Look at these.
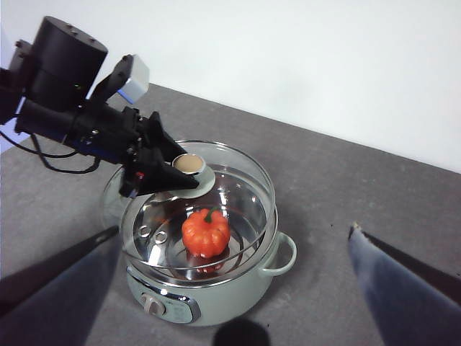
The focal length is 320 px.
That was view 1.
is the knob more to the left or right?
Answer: Left
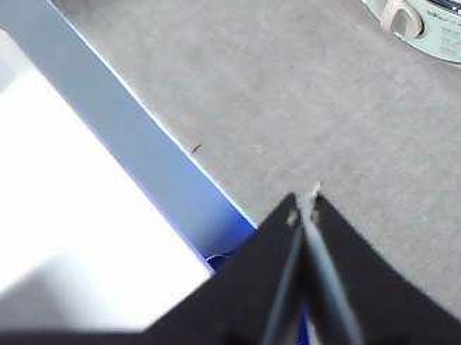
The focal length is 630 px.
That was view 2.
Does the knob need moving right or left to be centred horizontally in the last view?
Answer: Left
